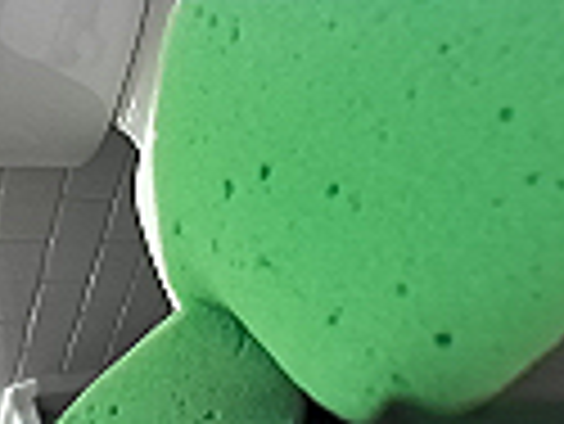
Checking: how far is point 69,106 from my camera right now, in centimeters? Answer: 35.5 centimeters.
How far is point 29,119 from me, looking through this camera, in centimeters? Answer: 34.6 centimeters.
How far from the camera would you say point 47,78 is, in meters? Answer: 0.333 meters.
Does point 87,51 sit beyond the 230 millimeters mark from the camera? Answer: Yes.
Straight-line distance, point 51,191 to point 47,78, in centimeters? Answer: 26.1 centimeters.
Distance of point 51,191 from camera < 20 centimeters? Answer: No.
